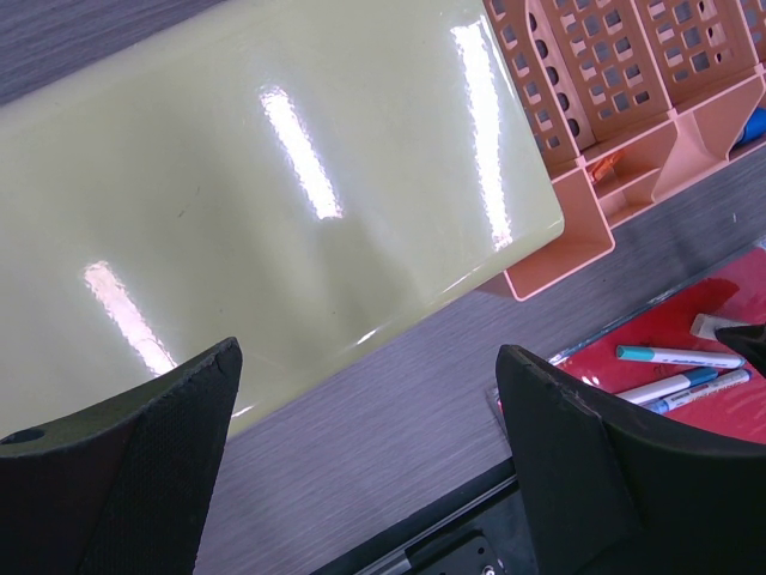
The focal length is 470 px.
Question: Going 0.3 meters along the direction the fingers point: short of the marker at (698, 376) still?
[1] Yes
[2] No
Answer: [2]

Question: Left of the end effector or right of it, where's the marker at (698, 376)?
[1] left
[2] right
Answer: [2]

